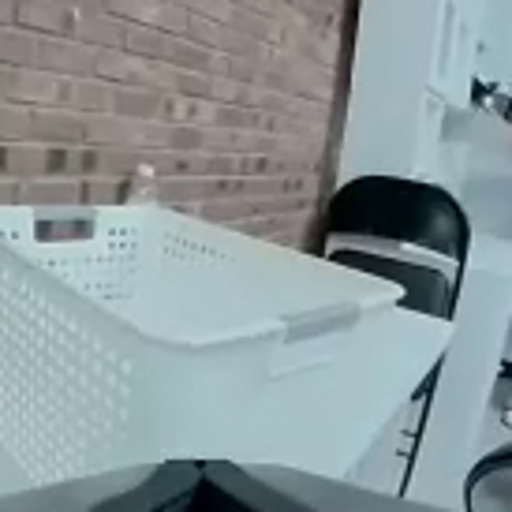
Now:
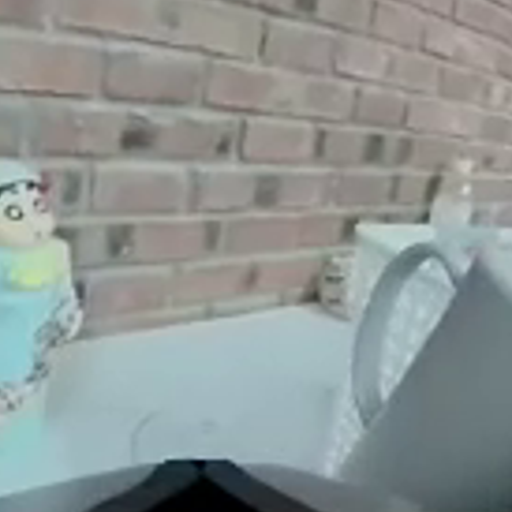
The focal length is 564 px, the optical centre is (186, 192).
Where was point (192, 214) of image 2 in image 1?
out of view
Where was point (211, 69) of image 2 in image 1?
out of view
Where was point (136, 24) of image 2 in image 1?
out of view
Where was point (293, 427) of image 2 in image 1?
out of view
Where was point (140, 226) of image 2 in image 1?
out of view
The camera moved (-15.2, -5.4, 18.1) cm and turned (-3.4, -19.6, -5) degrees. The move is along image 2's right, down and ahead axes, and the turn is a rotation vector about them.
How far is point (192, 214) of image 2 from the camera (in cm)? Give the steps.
In image 1: out of view, so can't triangulate
Depth by eye ≈ 63.7 cm
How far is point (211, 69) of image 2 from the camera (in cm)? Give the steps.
In image 1: out of view, so can't triangulate
Depth by eye ≈ 59.7 cm
